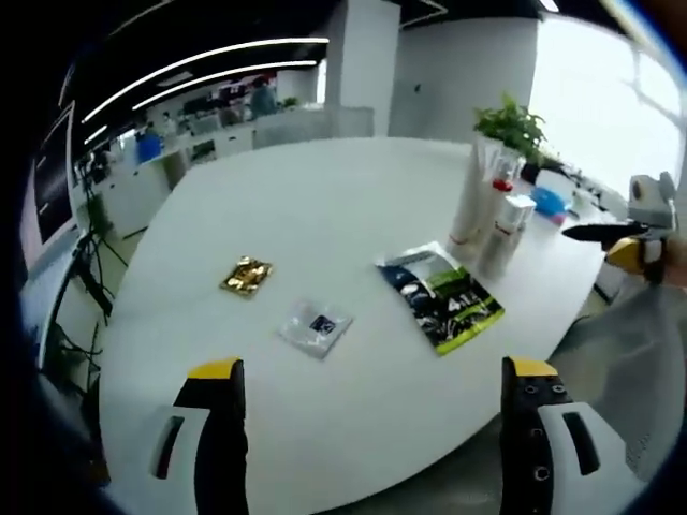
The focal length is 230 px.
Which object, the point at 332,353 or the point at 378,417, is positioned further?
the point at 332,353

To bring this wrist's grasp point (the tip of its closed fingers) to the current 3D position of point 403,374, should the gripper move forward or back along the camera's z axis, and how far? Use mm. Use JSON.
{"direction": "forward", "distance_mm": 73}

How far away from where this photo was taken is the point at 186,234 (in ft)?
1.151

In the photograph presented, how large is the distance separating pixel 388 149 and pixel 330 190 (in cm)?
50.5

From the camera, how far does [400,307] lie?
259 mm

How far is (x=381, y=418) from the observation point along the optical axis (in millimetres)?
164

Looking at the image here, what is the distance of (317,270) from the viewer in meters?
0.298

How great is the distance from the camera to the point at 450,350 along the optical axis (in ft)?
0.709

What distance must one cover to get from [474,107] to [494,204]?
2605 mm

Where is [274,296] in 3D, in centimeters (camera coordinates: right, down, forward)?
(-11.2, 4.0, 26.0)

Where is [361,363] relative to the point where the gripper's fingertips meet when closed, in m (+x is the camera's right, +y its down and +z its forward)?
(-0.002, 0.045, 0.081)

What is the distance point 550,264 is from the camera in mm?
342

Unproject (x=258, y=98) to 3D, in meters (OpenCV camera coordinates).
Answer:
(-1.778, -2.743, 2.695)

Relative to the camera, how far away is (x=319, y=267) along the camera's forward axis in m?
0.303

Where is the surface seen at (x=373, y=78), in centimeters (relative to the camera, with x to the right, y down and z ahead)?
(8.4, -216.3, 200.4)

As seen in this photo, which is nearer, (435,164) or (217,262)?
(217,262)

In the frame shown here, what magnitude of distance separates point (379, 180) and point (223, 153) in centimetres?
192.5

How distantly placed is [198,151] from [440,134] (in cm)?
348.8

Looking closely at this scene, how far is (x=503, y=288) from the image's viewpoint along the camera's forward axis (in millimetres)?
290

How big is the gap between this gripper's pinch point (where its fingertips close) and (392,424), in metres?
0.098

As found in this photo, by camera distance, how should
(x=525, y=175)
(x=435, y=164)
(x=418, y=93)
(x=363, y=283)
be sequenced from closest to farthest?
(x=363, y=283), (x=435, y=164), (x=525, y=175), (x=418, y=93)

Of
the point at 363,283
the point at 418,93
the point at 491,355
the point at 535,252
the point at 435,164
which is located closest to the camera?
the point at 491,355

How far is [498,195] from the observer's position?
27.2 centimetres

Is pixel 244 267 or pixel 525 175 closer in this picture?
pixel 244 267

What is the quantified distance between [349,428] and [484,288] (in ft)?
0.814

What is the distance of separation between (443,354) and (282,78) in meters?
5.501

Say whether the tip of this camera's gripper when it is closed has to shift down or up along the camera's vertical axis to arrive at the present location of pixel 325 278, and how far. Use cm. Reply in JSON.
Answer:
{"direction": "up", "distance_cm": 3.2}
